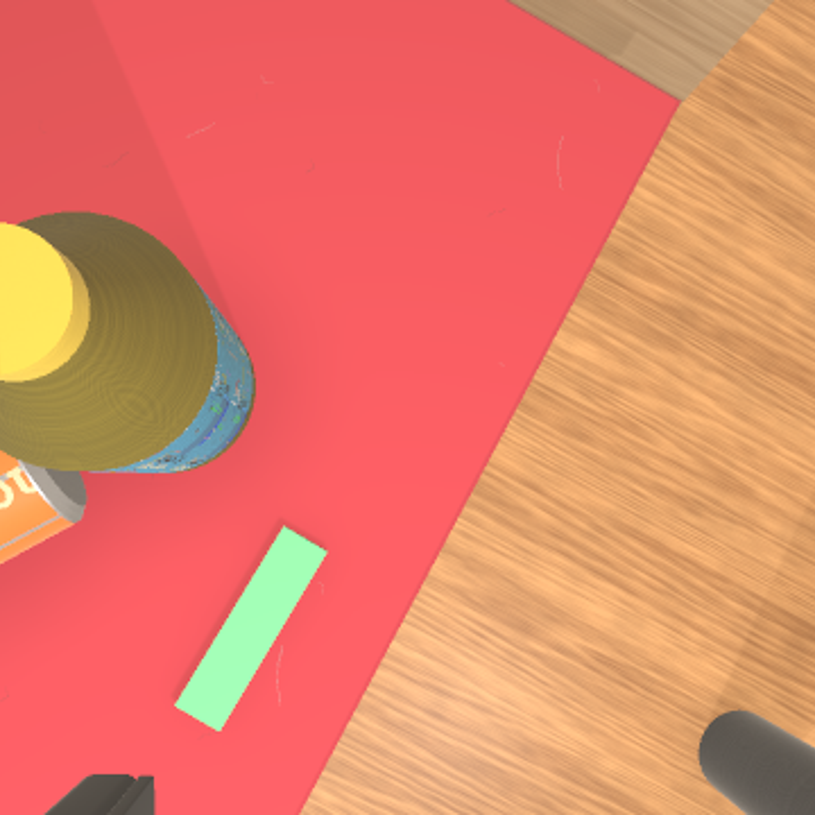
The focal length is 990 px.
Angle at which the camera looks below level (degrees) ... 85
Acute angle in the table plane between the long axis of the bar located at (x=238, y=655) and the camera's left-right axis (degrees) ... 59
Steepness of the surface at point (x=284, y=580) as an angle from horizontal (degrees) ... 0
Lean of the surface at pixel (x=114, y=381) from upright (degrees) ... 28
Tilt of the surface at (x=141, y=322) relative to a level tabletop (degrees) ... 62
